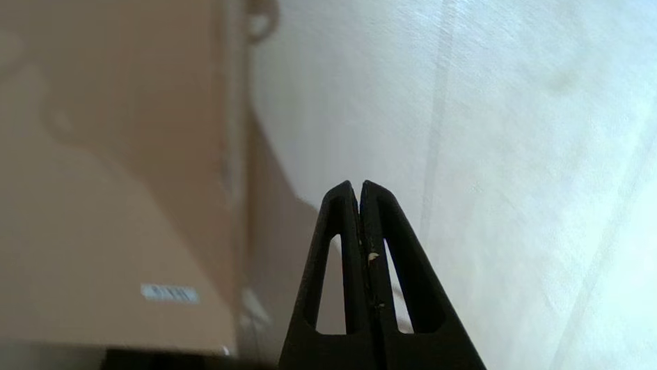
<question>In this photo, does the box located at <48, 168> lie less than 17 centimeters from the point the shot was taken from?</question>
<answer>No.</answer>
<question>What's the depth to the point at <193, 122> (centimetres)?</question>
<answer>27 centimeters.</answer>
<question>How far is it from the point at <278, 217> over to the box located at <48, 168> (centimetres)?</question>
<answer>23 centimeters.</answer>
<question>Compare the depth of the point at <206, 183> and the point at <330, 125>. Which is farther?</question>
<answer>The point at <330, 125>.</answer>
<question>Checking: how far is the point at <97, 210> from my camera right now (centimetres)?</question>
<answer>30 centimeters.</answer>
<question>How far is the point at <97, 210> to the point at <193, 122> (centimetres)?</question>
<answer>10 centimeters.</answer>
